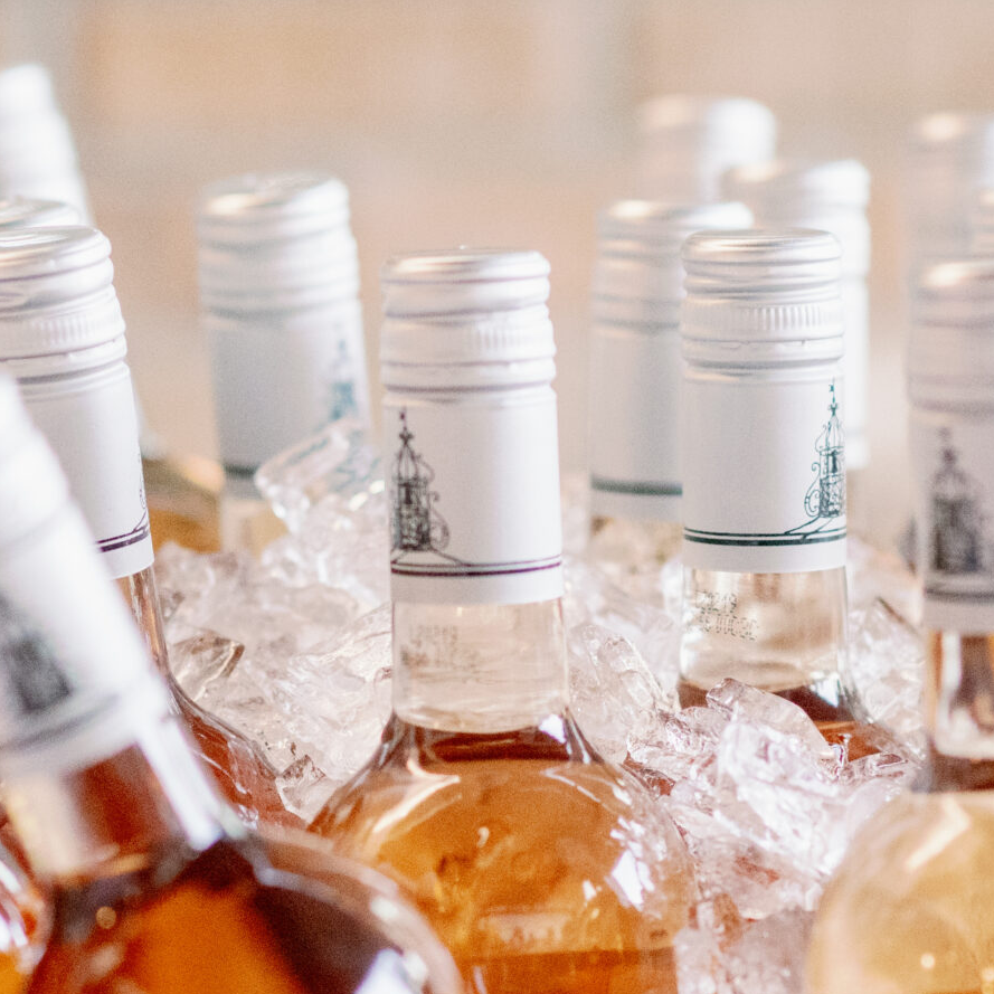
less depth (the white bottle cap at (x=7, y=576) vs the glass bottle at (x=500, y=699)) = The white bottle cap
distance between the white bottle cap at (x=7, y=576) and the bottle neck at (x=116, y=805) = 4.9 centimeters
